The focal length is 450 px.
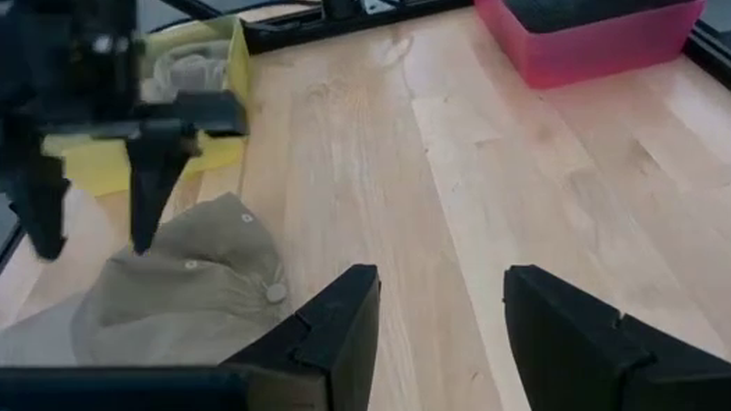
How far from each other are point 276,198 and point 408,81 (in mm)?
221

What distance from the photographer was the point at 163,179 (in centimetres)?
28.4

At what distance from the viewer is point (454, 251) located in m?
0.35

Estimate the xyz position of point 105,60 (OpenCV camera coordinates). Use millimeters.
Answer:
(-137, -76, 244)

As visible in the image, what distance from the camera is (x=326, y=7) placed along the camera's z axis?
65.9cm

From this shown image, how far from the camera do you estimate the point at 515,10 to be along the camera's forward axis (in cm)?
49.3

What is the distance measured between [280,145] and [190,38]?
0.856ft

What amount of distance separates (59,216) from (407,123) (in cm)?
31.9

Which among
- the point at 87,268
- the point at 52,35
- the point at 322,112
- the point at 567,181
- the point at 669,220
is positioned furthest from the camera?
the point at 322,112

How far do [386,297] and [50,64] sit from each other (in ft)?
0.80

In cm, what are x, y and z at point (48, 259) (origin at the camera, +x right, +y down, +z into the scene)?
(-18.9, 3.2, 28.1)

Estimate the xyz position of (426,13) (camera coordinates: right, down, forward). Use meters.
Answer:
(0.091, -0.283, 0.652)

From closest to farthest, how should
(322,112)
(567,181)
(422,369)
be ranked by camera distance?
1. (422,369)
2. (567,181)
3. (322,112)

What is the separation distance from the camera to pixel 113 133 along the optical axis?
265 mm

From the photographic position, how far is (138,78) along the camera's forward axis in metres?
0.27

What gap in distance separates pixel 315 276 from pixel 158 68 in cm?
30.0

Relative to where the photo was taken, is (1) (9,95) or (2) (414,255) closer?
(1) (9,95)

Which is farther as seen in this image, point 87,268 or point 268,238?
point 87,268

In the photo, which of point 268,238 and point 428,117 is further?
point 428,117

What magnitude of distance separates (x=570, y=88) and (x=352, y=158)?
24.4 cm

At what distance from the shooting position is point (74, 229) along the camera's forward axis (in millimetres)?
476

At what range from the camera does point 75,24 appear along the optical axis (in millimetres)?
228

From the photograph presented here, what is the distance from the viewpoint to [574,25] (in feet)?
1.50
